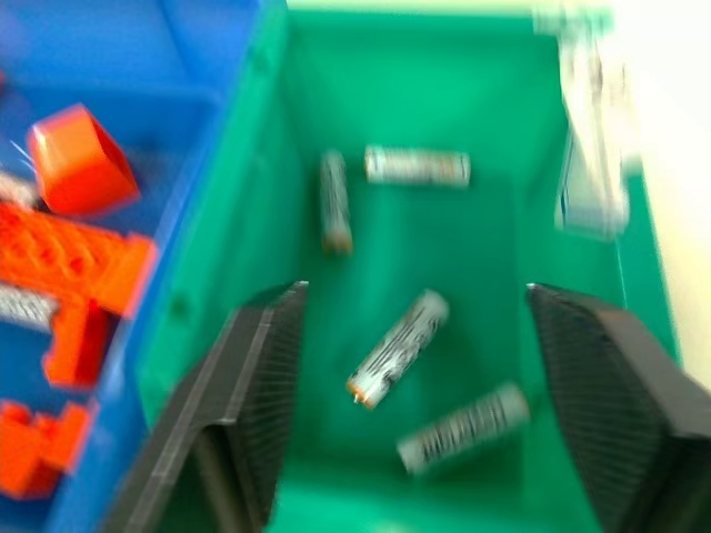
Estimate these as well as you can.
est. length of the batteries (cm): 6
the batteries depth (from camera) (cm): 19
